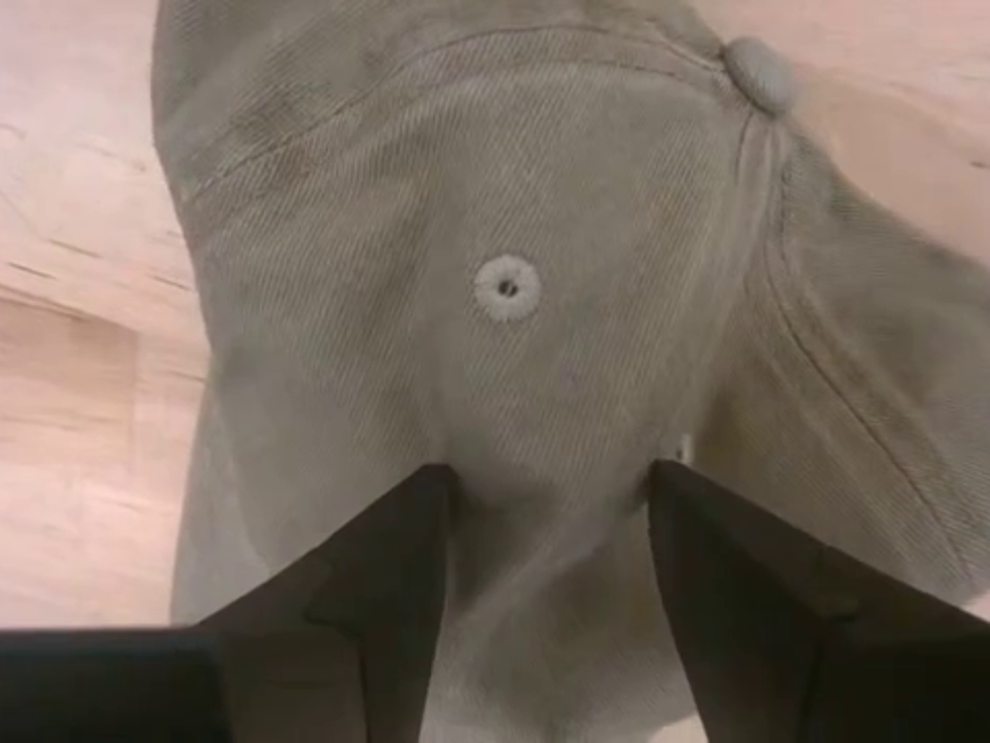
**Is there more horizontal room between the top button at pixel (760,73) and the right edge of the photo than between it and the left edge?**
No

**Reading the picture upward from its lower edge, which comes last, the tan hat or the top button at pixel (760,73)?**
The top button

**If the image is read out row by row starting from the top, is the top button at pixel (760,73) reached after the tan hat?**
No

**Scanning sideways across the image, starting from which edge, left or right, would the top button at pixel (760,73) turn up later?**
Left

